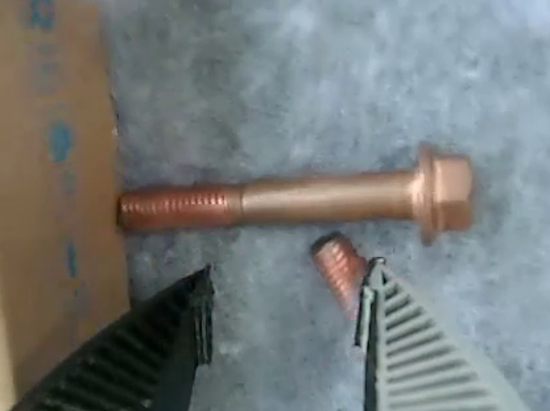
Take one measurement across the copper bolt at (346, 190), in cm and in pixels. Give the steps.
True span ≈ 6.2 cm
Edges: (173, 186), (473, 193)
Span in the image = √((473 - 173)² + (193 - 186)²) = 300 px
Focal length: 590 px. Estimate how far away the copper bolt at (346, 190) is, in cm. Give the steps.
Distance from the camera = focal length · true span / span in the image = 590 · 6.2 / 300 = 12.2 cm
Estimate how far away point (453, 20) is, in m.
0.11
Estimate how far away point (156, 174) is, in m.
0.14
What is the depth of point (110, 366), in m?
0.10
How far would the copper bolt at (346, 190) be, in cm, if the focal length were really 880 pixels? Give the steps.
Distance from the camera = focal length · true span / span in the image = 880 · 6.2 / 300 = 18.2 cm
